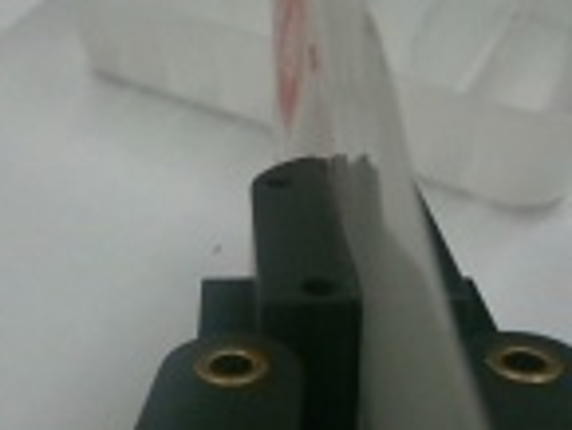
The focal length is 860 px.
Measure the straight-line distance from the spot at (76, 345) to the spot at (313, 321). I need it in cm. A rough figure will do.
21 centimeters.

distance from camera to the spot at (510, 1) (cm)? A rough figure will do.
40 centimeters.

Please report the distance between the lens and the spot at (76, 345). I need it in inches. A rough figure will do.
11 inches.

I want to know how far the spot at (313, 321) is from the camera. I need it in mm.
85 millimeters.

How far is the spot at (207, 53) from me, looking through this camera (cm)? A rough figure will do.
33 centimeters.

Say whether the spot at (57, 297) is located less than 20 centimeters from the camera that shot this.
No.

